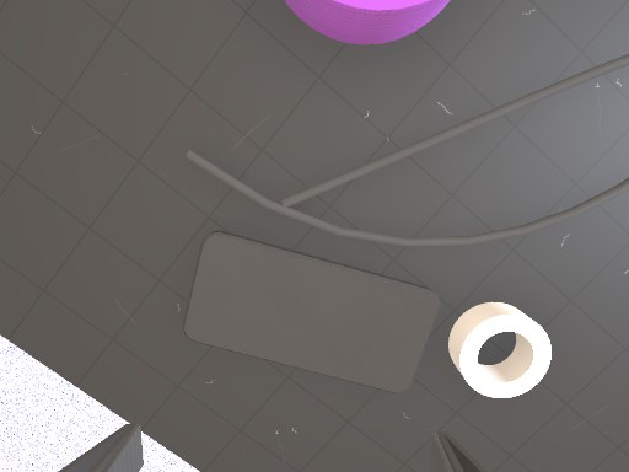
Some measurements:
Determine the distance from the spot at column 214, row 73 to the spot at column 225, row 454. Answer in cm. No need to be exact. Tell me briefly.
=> About 24 cm.
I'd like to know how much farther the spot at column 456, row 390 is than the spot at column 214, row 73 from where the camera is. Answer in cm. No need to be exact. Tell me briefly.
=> I'd say 4 cm.
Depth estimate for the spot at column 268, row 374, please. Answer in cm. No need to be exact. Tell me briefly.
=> Depth: 24 cm.
